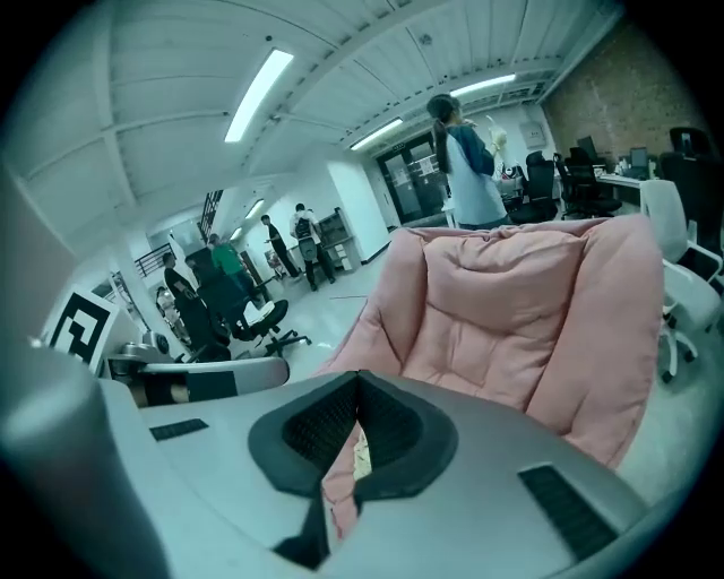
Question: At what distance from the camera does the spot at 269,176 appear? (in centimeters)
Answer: The distance between the lens and the spot at 269,176 is 313 centimeters.

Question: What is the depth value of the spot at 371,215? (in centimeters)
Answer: The spot at 371,215 is at a depth of 407 centimeters.

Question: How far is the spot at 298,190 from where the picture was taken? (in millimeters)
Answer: The depth of the spot at 298,190 is 3699 millimeters.

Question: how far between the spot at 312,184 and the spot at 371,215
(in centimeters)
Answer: The spot at 371,215 lies at a distance from the spot at 312,184 of about 157 centimeters.

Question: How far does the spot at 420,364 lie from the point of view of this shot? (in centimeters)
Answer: The camera is separated from the spot at 420,364 by 46 centimeters.

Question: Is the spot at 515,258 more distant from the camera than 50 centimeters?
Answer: no

